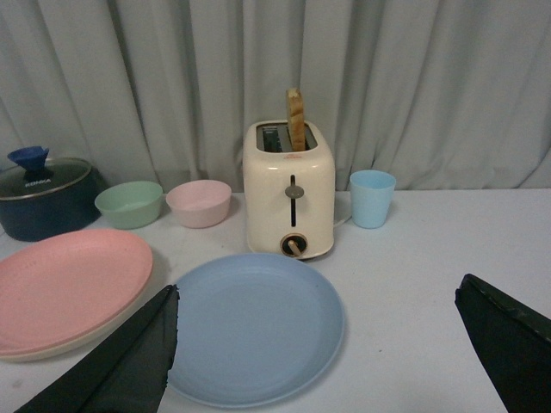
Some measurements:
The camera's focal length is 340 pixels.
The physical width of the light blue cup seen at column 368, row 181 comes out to 0.065m.
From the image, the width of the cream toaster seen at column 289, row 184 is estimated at 0.123m.
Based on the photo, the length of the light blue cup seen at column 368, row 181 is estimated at 0.102m.
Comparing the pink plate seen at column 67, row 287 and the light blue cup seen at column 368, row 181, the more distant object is the light blue cup.
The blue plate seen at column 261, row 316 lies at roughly 0.428m from the camera.
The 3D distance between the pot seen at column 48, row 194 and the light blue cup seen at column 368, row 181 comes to 0.541m.
